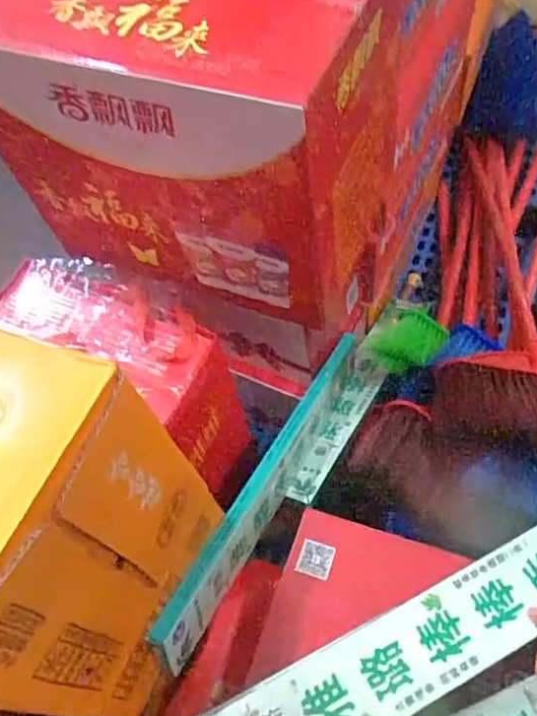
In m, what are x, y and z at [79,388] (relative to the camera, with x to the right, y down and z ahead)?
(-0.119, 0.020, 0.381)

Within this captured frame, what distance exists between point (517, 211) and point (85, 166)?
0.912 meters

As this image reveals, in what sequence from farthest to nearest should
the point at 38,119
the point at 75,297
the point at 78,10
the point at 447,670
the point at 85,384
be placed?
the point at 75,297 → the point at 38,119 → the point at 78,10 → the point at 447,670 → the point at 85,384

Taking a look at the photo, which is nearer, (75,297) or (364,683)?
(364,683)

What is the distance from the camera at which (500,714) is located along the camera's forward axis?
44.1cm

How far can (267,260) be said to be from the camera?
594 millimetres

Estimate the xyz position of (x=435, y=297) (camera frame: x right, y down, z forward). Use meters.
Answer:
(0.353, -0.126, 1.217)

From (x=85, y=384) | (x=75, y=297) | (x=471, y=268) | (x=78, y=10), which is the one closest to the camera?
(x=85, y=384)

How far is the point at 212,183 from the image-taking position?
53.1cm

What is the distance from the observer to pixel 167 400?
64.3 centimetres

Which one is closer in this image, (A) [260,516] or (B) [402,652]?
(B) [402,652]

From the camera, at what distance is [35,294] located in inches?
27.36

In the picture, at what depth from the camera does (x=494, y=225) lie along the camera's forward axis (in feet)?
3.861

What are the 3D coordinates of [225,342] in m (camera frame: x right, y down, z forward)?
(-0.059, -0.021, 0.840)

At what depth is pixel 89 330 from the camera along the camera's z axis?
65.9cm

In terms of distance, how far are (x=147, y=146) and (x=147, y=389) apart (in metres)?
0.247

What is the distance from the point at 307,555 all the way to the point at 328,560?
0.066 feet

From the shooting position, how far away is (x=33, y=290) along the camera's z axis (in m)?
0.698

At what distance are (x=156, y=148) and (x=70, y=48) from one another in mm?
92

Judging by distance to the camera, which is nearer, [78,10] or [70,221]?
[78,10]

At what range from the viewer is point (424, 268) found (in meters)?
1.207

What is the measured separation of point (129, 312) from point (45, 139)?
0.622 ft

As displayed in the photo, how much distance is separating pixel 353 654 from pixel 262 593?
17.5 centimetres
